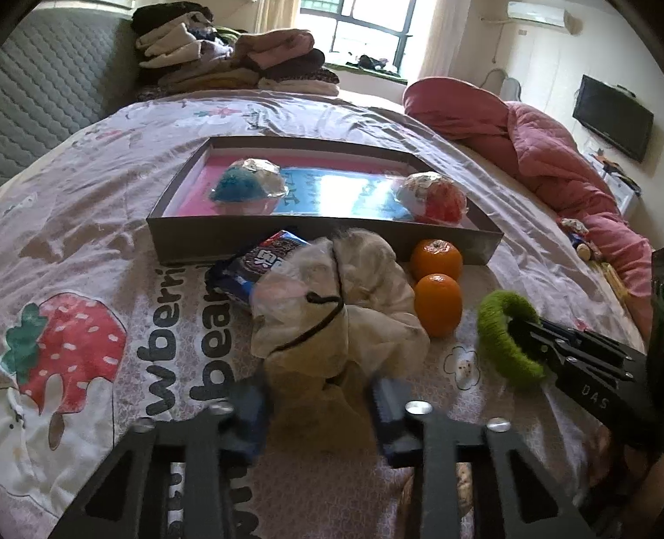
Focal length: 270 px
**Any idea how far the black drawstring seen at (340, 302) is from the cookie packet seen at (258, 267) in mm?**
59 millimeters

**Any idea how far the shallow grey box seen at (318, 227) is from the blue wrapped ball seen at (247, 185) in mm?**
58 millimeters

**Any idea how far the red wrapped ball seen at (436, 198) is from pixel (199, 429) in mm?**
242 millimeters

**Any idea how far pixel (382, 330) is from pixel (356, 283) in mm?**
24 millimeters

